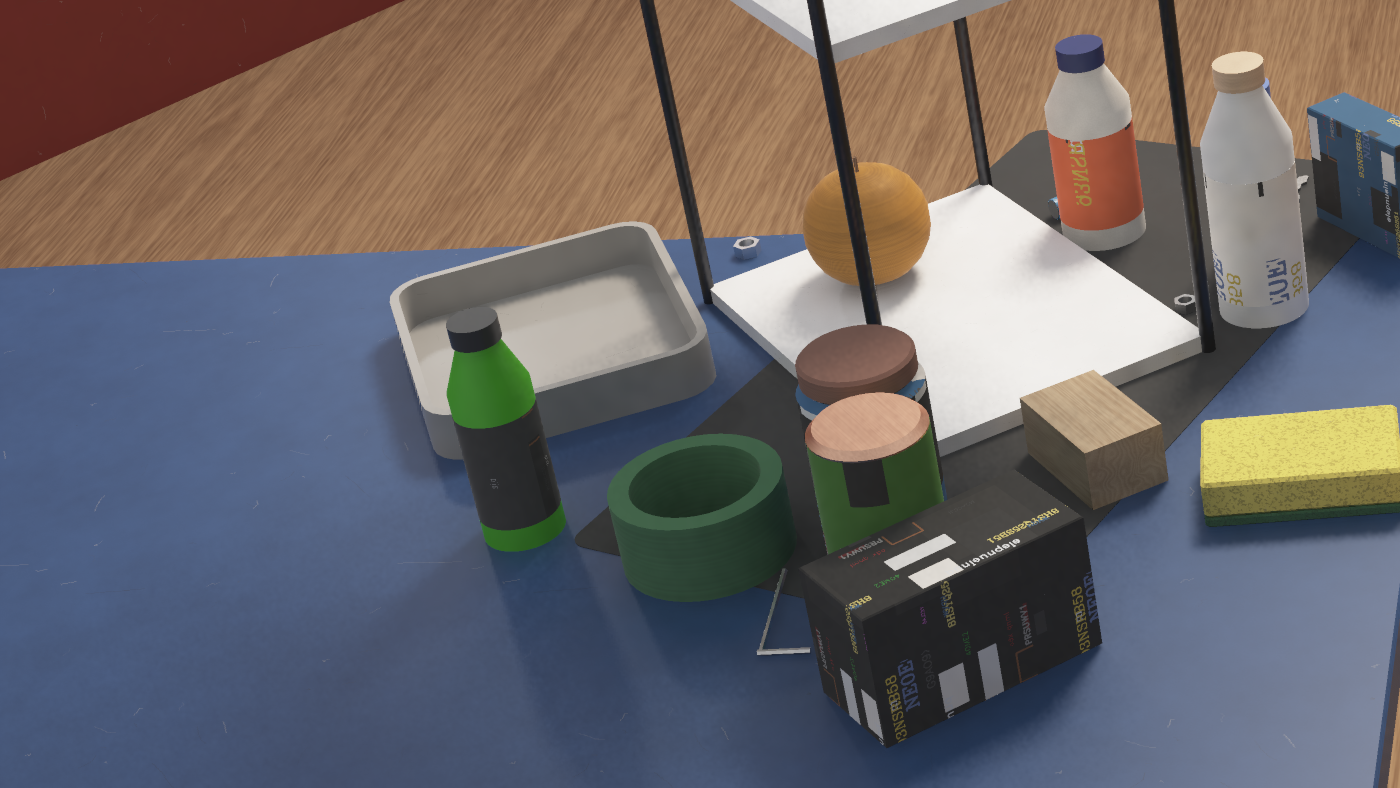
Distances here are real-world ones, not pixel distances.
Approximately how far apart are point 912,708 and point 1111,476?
0.226m

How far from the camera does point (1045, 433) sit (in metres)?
1.703

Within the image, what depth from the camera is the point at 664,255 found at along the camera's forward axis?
198.0 cm

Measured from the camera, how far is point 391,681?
1.660 m

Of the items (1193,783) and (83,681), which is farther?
(83,681)

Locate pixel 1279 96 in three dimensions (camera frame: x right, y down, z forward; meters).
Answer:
(0.817, -0.419, 4.222)

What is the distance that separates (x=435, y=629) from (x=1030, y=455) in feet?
1.173

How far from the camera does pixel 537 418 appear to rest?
1.732 meters

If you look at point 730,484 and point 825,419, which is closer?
point 825,419

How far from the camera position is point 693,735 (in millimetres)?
1562

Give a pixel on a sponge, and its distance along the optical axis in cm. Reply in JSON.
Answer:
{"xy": [1300, 466], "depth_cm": 162.3}

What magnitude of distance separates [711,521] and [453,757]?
0.637ft

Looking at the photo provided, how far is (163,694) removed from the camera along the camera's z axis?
1693mm

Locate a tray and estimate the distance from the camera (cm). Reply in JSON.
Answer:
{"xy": [566, 327], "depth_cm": 198.2}

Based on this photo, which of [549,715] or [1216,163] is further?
[1216,163]

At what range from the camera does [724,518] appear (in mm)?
1649

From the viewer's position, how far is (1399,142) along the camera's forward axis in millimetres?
1819

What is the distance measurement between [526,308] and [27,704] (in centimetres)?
47.0

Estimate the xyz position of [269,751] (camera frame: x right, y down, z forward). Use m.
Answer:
(-0.233, 0.194, 1.623)
